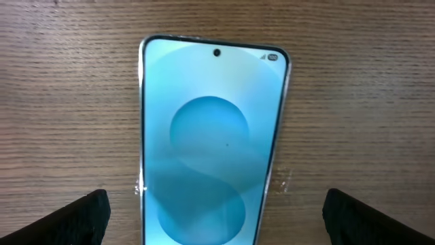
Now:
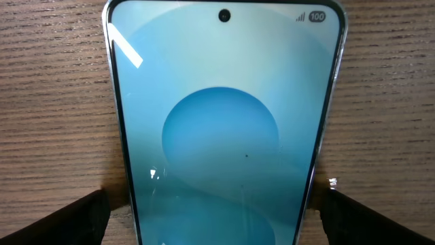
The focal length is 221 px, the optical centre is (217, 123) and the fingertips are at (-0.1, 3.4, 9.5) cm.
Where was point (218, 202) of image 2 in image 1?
[205, 180]
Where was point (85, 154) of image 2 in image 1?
[109, 140]
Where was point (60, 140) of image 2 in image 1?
[91, 129]
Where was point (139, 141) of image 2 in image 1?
[153, 131]
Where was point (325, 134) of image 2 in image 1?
[280, 133]
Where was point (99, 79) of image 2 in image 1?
[129, 86]
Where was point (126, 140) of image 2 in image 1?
[143, 130]
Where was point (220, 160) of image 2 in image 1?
[208, 148]
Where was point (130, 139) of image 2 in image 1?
[146, 129]
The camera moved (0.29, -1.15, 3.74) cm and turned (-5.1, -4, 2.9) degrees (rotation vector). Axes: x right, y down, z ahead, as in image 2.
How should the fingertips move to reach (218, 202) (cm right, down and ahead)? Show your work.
Same point in image 1: (205, 180)
Lens distortion: small
With the camera's turn undone = (205, 180) rotated by (5.1, 4, -2.9) degrees = (223, 160)
Shift in y = 160 - 202 = -42 px
Pixels from centre = 160 - 123 = 37 px
Depth = (focal length × move down - pixels from centre × move ahead) / shift = (221 × (-1.15) - 37 × 3.74) / (-42) = (-254.15 - 138.38) / (-42) = -392.53 / (-42) = 9.3 cm
Right of the camera = (x - centre x) × depth / focal length = (218 - 217) × 9.3 / 221 = 0.0 cm
Down from the camera = (y - centre y) × depth / focal length = (202 - 123) × 9.3 / 221 = 3.3 cm
From the fingertips = (right, down, depth) - fingertips = (0.0, 3.3, 9.3) - (-0.1, 3.4, 9.5) = (0.1, -0.1, -0.2) cm
Would the fingertips close on that exact spot? yes
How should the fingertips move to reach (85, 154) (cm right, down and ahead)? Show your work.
Same point in image 1: (109, 140)
Lens distortion: small
With the camera's turn undone = (109, 140) rotated by (5.1, 4, -2.9) degrees = (128, 125)
Shift in x = 128 - 85 = 43 px
Pixels from centre = 128 - 217 = -89 px
Depth = (focal length × move right - pixels from centre × move ahead) / shift = (221 × 0.29 - (-89) × 3.74) / 43 = (64.09 - (-332.86)) / 43 = 396.95 / 43 = 9.2 cm
Right of the camera = (x - centre x) × depth / focal length = (85 - 217) × 9.2 / 221 = -5.5 cm
Down from the camera = (y - centre y) × depth / focal length = (154 - 123) × 9.2 / 221 = 1.3 cm
From the fingertips = (right, down, depth) - fingertips = (-5.5, 1.3, 9.2) - (-0.1, 3.4, 9.5) = (-5.4, -2.1, -0.3) cm
Would the fingertips close on that exact spot? no
